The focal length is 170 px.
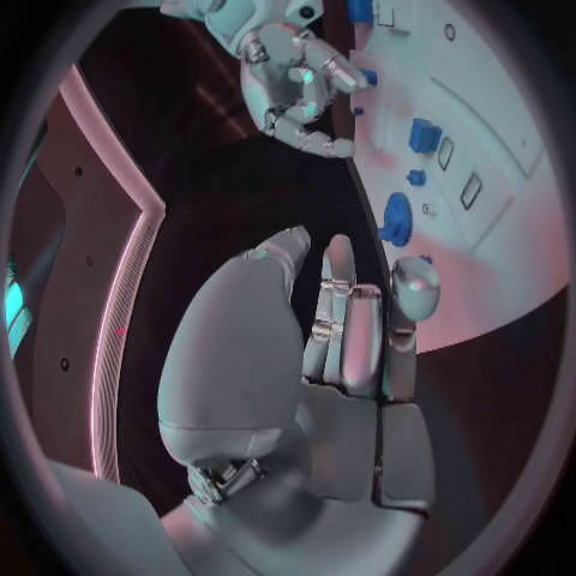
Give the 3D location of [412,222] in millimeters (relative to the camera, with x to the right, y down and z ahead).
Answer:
(157, -69, 169)

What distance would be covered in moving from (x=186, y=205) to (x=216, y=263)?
60.8cm

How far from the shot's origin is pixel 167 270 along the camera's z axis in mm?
818

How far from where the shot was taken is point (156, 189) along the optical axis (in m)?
0.987

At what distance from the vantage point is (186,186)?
42.72 inches

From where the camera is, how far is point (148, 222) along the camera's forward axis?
905 mm

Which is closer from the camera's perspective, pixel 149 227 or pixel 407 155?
pixel 407 155

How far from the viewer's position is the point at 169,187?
1.052m

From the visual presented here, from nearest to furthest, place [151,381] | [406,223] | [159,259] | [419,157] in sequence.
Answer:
[419,157]
[406,223]
[151,381]
[159,259]

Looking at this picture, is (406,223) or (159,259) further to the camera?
(159,259)

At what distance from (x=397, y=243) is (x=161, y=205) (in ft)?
5.009

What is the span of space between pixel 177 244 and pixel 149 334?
18.61 inches

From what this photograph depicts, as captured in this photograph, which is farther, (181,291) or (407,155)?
(181,291)

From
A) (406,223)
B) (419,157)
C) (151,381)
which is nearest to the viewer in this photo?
(419,157)

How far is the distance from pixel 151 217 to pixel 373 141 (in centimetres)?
141.7

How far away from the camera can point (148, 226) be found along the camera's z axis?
0.906 meters

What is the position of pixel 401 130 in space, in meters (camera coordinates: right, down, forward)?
(0.129, -0.149, 0.129)

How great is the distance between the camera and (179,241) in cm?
88.2

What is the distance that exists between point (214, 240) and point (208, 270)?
0.150 metres

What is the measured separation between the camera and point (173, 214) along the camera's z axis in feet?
3.309

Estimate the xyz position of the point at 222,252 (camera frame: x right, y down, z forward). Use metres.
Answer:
(-0.346, -0.149, 0.782)

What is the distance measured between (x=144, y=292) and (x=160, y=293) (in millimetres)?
180

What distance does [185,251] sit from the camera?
33.03 inches
